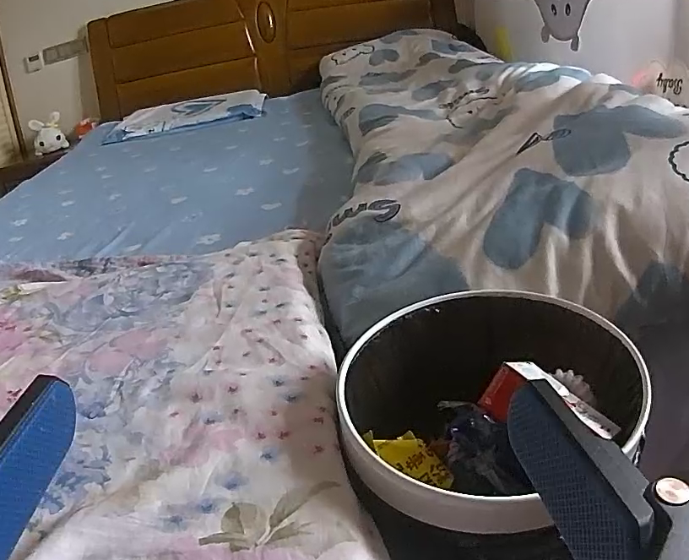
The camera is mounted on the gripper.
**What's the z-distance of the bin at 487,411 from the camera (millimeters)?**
311 mm, roughly.

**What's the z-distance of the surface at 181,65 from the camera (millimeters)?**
2219 mm, roughly.

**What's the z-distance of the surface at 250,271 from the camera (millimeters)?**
539 mm, roughly.

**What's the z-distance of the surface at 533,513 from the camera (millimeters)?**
229 mm, roughly.

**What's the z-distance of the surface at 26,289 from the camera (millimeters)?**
573 mm, roughly.

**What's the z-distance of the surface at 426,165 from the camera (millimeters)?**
672 mm, roughly.

